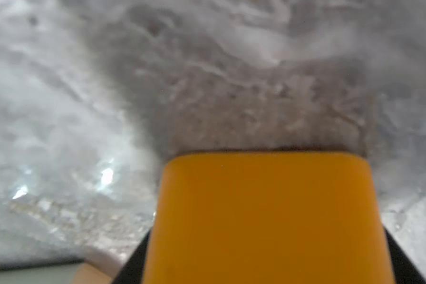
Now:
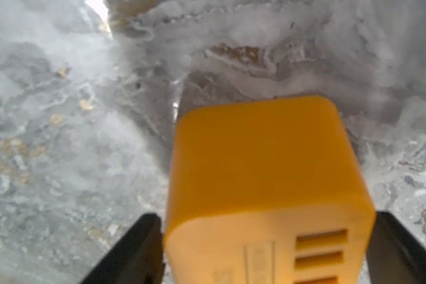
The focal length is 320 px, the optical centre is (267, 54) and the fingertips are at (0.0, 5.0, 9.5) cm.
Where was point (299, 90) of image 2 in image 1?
[324, 55]
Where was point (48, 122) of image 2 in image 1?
out of view
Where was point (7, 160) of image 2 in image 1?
out of view
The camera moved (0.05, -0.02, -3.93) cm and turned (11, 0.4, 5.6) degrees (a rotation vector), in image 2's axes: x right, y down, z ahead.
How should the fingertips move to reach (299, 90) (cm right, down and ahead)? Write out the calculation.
In image 1: (324, 55)
Lens distortion: small
With the camera's turn undone = (324, 55) rotated by (-11, -0.4, -5.6) degrees = (326, 111)
Shift in x = 326 - 299 = 27 px
Pixels from centre = 326 - 267 = 59 px
Depth = (focal length * move right - pixels from centre * move ahead) / shift = (320 * 0.05 - 59 * (-3.93)) / 27 = (16 - (-231.87)) / 27 = 247.87 / 27 = 9.2 cm
Right of the camera = (x - centre x) * depth / focal length = (299 - 267) * 9.2 / 320 = 0.9 cm
Down from the camera = (y - centre y) * depth / focal length = (90 - 54) * 9.2 / 320 = 1.0 cm
From the fingertips = (right, down, depth) - fingertips = (0.9, 1.0, 9.2) - (0.0, 5.0, 9.5) = (0.9, -4.0, -0.3) cm
Would closing now pinch that exact spot? no
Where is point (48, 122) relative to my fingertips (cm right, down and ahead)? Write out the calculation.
In image 1: out of view, so can't triangulate
Depth by eye: about 8.7 cm
Right of the camera = (x - centre x) * depth / focal length = (48 - 267) * 8.7 / 320 = -6.0 cm
Down from the camera = (y - centre y) * depth / focal length = (122 - 54) * 8.7 / 320 = 1.8 cm
From the fingertips = (right, down, depth) - fingertips = (-6.0, 1.8, 8.7) - (0.0, 5.0, 9.5) = (-6.0, -3.2, -0.8) cm
Would closing now pinch that exact spot? no
